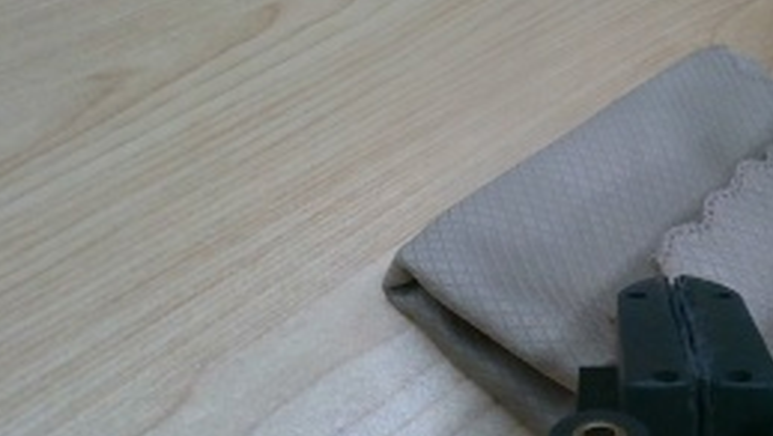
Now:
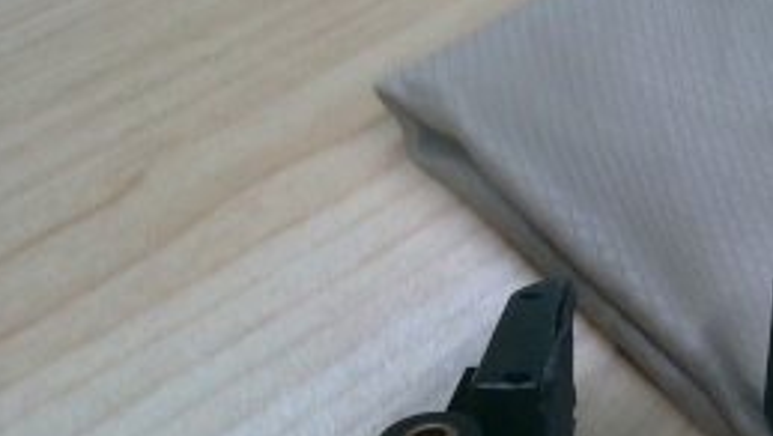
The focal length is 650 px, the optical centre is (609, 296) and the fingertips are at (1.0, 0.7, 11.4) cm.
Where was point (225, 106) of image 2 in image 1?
[265, 311]
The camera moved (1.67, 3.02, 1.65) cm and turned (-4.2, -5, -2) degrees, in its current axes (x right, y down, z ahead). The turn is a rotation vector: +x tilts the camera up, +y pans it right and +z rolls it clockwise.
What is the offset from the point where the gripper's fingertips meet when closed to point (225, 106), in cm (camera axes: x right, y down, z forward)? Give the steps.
In image 1: (265, 311)
Lens distortion: small
With the camera's turn undone = (265, 311) rotated by (4.2, 5, 2) degrees = (335, 253)
Disparity in y = 253 - 106 = 147 px
Pixels from centre = 253 - 296 = -43 px
Depth = (focal length * move down - pixels from centre * move ahead) / disparity = (650 * 3.02 - (-43) * 1.65) / 147 = (1963 - (-70.95)) / 147 = 2033.95 / 147 = 13.8 cm
Right of the camera = (x - centre x) * depth / focal length = (225 - 609) * 13.8 / 650 = -8.2 cm
Down from the camera = (y - centre y) * depth / focal length = (106 - 296) * 13.8 / 650 = -4.0 cm
From the fingertips = (right, down, depth) - fingertips = (-8.2, -4.0, 13.8) - (1.0, 0.7, 11.4) = (-9.2, -4.7, 2.4) cm
If I closed now, would that point be between the fingertips? no
